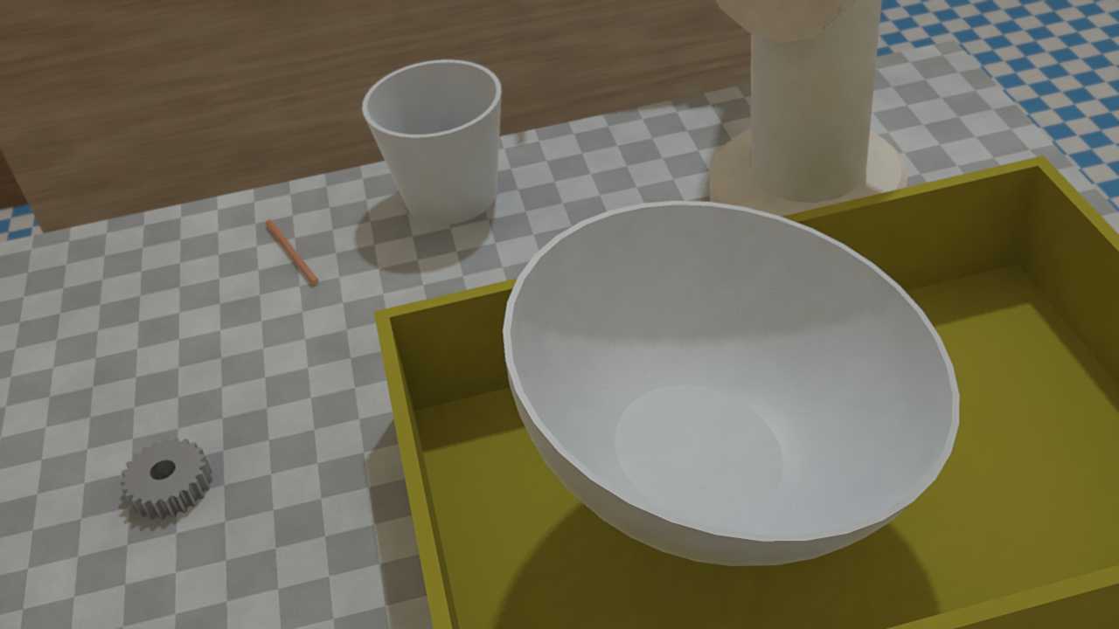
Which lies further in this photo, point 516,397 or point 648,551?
point 648,551

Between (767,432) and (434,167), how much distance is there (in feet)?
0.967

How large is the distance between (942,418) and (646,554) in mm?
160

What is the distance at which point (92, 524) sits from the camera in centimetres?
64.4

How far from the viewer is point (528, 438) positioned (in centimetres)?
65.4

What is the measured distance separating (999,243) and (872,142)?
109 mm

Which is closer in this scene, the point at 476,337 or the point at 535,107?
the point at 476,337

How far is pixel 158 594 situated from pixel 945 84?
2.048ft

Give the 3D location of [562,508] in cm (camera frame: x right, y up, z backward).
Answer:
(0.2, -9.9, -61.7)

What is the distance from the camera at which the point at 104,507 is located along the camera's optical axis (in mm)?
652

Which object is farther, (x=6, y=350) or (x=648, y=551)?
(x=6, y=350)

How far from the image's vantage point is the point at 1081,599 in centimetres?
47.4

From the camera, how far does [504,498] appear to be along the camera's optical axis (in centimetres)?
62.6

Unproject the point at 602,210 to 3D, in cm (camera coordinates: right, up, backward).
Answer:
(2.9, 6.9, -79.9)

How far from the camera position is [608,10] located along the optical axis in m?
1.097

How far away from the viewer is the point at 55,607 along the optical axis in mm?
607

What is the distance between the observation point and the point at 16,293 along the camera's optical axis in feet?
2.610

